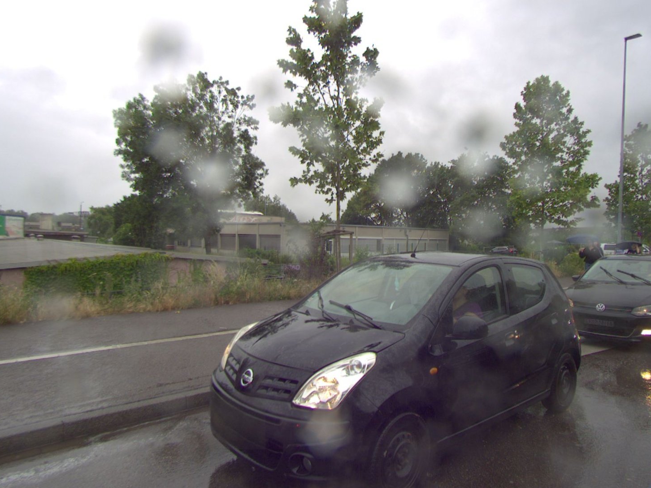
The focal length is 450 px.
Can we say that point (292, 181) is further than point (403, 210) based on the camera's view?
No

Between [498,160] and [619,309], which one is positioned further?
[498,160]

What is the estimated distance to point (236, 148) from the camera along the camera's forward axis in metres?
37.8

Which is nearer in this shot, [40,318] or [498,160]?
[40,318]

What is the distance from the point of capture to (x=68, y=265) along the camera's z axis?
1720 centimetres

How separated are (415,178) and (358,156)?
63963mm

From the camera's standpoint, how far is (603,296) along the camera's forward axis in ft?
22.6

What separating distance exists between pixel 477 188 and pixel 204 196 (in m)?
41.2

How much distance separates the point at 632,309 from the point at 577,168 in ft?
53.0

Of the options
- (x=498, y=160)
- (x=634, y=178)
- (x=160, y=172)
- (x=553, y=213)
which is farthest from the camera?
(x=498, y=160)

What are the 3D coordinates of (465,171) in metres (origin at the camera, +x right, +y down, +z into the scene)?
(19.80, -9.89, 62.98)

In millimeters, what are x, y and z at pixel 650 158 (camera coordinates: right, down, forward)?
(19723, -5008, 26937)

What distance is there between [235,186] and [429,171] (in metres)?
46.1

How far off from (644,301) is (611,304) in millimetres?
430

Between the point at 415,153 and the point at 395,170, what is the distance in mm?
5287

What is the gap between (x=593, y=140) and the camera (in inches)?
772

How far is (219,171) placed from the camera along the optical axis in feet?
116

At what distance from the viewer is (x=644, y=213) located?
90.1 feet

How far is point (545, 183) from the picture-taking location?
19.6 metres

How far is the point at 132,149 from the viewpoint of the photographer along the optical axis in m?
31.0

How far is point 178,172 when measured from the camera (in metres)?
33.3

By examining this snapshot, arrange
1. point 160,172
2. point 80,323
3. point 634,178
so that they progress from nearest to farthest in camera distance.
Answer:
point 80,323, point 634,178, point 160,172

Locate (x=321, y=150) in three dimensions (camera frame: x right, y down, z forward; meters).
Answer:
(-0.10, -2.29, 11.30)
